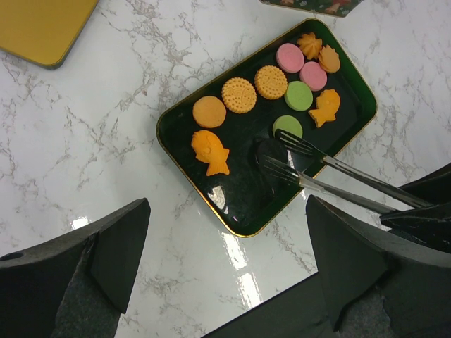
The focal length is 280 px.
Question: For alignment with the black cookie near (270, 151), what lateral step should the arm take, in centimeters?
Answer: Right 5.8 cm.

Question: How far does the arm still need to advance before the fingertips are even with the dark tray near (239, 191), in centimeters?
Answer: Approx. 12.4 cm.

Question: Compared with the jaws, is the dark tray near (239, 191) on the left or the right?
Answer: Right.

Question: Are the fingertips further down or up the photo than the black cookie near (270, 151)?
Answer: Down.

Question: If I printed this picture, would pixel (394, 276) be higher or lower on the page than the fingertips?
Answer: Lower.

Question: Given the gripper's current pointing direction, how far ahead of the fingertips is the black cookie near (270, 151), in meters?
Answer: Approx. 0.178 m.

